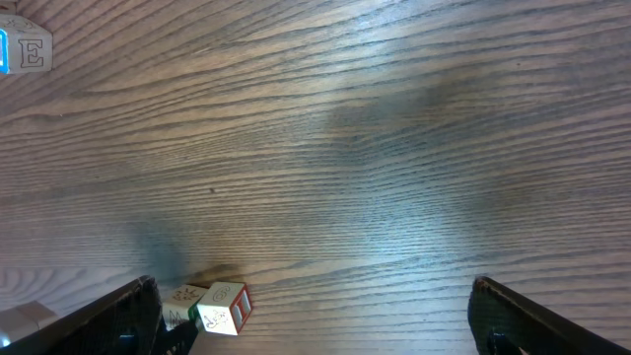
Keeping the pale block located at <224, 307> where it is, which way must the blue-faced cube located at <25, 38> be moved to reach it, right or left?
right
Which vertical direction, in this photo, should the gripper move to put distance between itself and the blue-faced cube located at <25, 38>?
down
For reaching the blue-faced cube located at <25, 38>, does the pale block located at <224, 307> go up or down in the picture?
up
